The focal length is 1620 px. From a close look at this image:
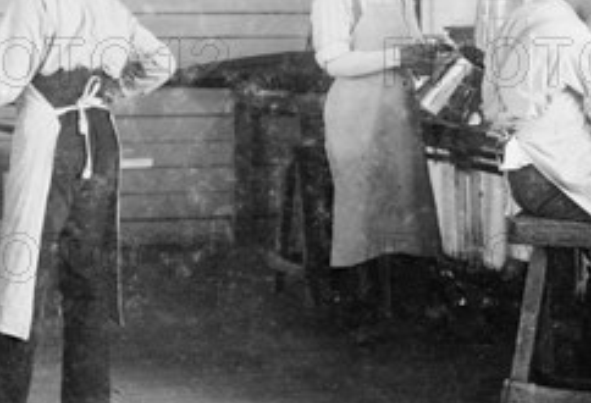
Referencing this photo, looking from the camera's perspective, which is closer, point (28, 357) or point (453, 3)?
point (28, 357)

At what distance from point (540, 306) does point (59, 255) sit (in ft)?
5.06

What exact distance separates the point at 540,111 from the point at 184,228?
465 cm

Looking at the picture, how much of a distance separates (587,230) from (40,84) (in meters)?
1.75

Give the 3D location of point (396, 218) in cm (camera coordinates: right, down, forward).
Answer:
(42, 7, 682)

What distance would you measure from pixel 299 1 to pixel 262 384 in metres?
3.91

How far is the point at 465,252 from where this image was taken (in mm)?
8241

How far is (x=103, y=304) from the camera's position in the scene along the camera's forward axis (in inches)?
208

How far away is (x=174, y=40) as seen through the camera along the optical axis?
9269 millimetres

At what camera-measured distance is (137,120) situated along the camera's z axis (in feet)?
30.5

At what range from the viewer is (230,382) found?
6.00m

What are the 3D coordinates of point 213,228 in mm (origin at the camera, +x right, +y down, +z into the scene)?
(-477, 157, 9442)

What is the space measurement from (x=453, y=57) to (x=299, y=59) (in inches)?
87.0

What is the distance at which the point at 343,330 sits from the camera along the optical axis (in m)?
6.92

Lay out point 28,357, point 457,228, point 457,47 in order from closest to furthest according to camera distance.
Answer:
point 28,357
point 457,47
point 457,228

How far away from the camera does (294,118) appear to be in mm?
8892

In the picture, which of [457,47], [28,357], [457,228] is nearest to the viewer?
[28,357]

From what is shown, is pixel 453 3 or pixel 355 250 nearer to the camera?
pixel 355 250

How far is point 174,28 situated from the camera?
365 inches

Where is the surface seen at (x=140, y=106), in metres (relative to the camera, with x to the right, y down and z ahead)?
(-0.89, -0.55, 9.29)

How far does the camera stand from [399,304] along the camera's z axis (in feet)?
24.3

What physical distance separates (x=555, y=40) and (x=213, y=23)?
4.56 metres

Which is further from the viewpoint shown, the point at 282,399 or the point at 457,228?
the point at 457,228
